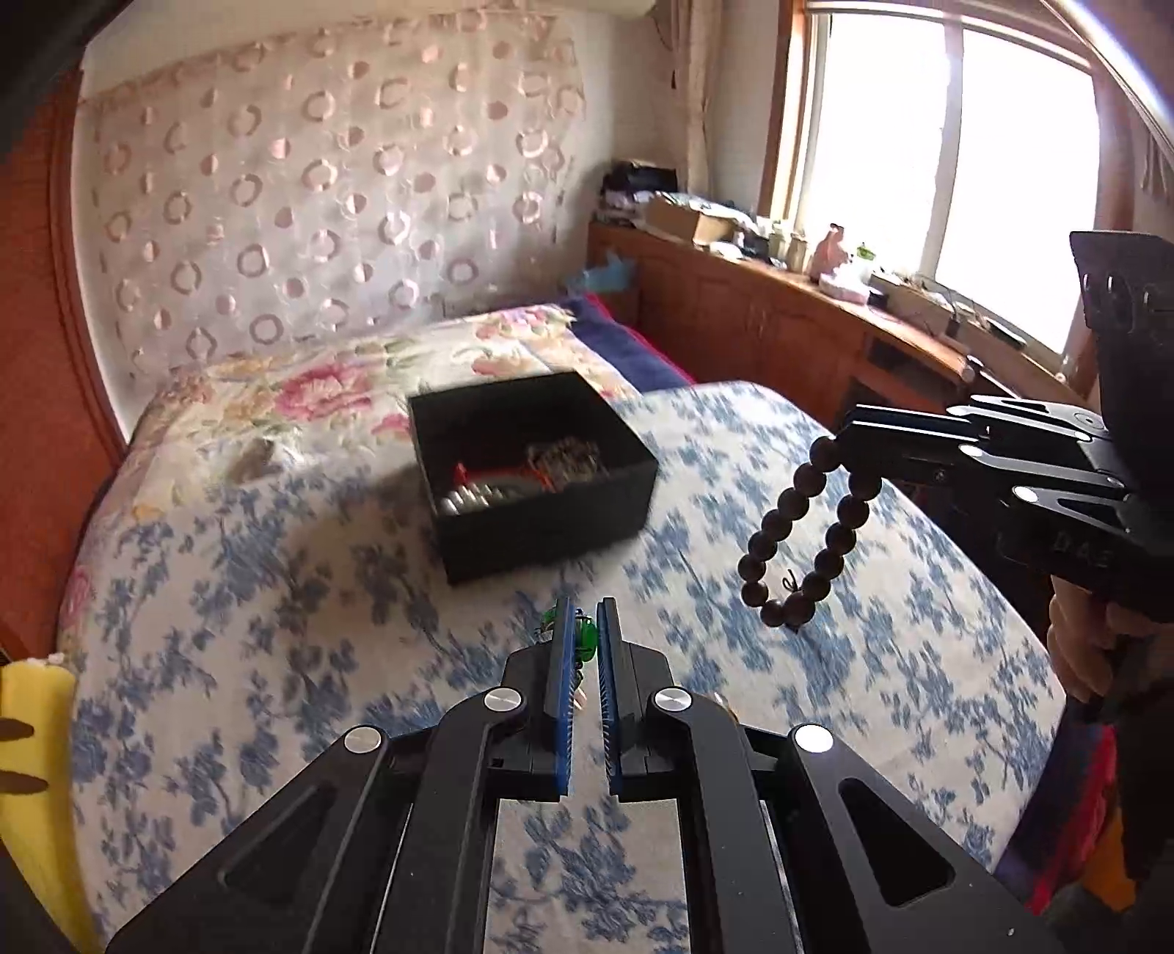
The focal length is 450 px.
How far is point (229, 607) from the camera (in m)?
0.21
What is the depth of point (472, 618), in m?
0.23
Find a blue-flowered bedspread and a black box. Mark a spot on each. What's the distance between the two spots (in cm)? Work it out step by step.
Blue-flowered bedspread: at (287, 610), depth ≈ 21.5 cm
Black box: at (478, 425), depth ≈ 31.6 cm
Offset in the image plane ≈ 15.2 cm
Depth offset = 31.6 − 21.5 = 10.1 cm
Straight-line distance = √(offset in the image plane² + depth offset²) = √(15.2² + 10.1²) = 18.2 cm
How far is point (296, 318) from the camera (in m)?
1.56
